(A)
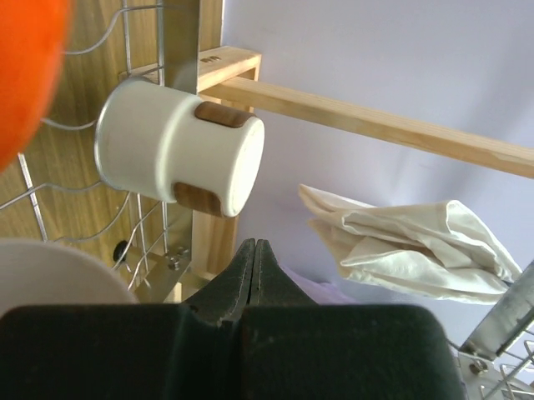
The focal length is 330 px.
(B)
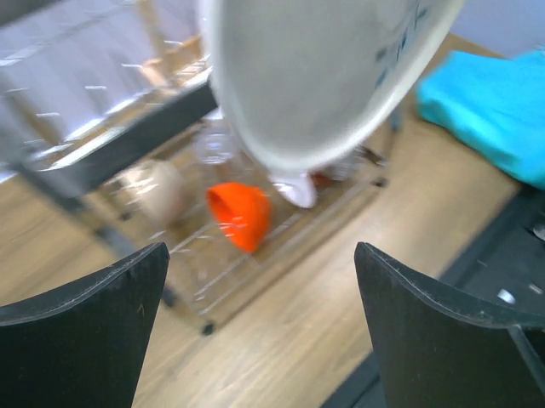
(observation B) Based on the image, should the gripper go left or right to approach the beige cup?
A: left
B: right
A
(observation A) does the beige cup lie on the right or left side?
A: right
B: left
B
